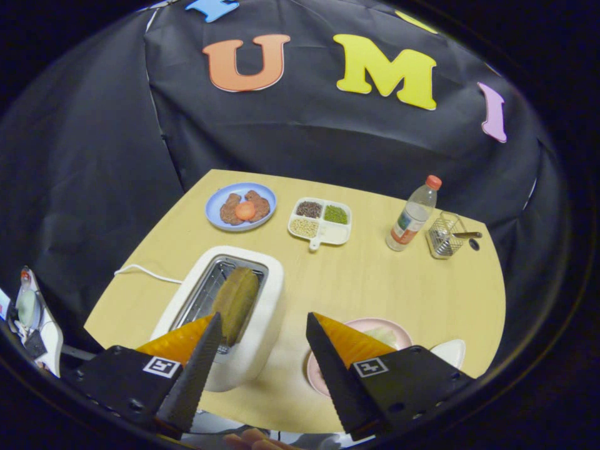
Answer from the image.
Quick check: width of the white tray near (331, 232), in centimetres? 16.1 cm.
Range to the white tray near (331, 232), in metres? 0.479 m.
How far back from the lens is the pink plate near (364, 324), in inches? 11.8 in.
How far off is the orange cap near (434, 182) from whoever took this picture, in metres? 0.284 m.
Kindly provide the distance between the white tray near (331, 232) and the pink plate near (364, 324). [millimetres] 262 mm.
